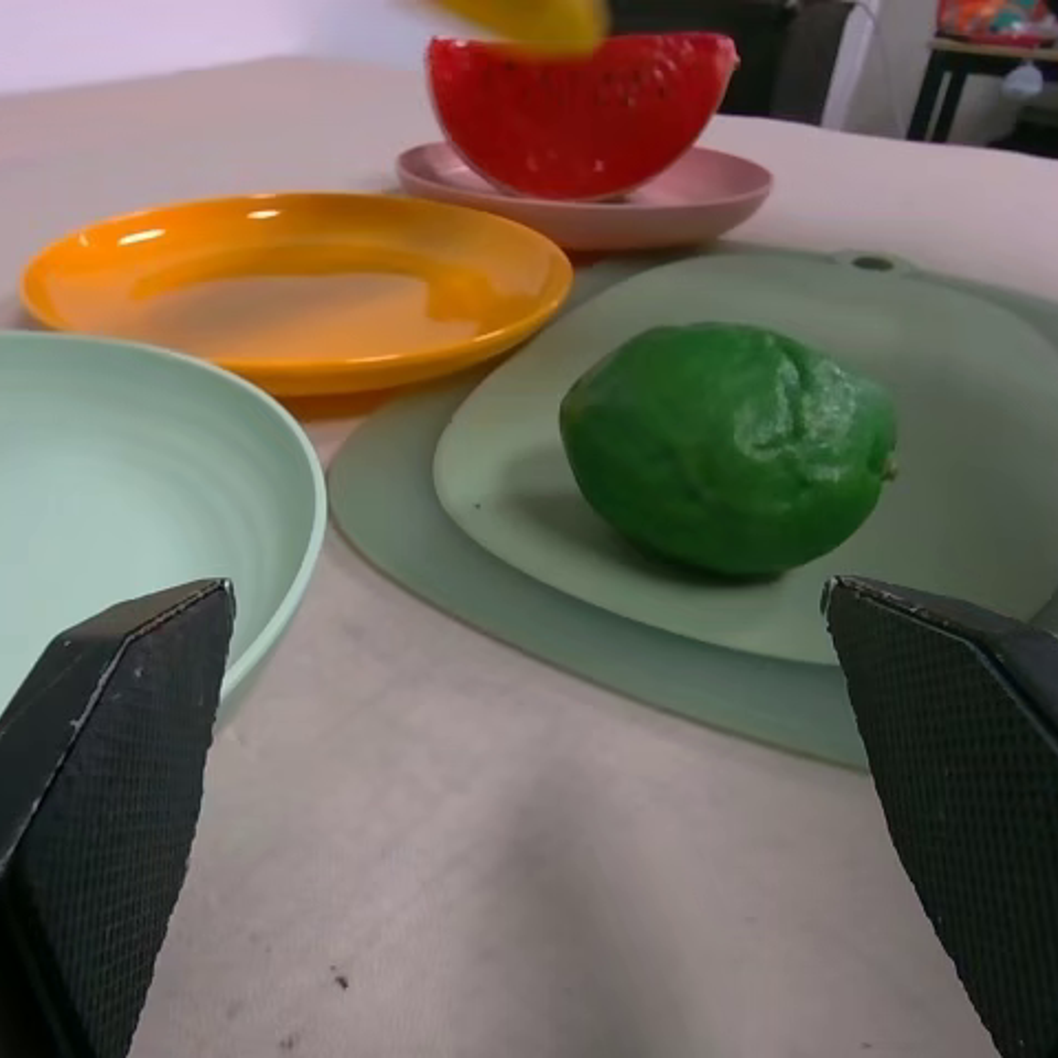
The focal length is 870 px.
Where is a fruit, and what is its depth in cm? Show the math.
Pixel: (732, 448)
Edges: (583, 377), (865, 518)
Apparent size = √((865 - 583)² + (518 - 377)²) = 315 px
True size ≈ 6.3 cm
Distance = focal length · true size / apparent size = 870 · 6.3 / 315 = 17.4 cm
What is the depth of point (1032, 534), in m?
0.209
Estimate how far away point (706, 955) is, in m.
0.123
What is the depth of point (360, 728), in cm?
15.5
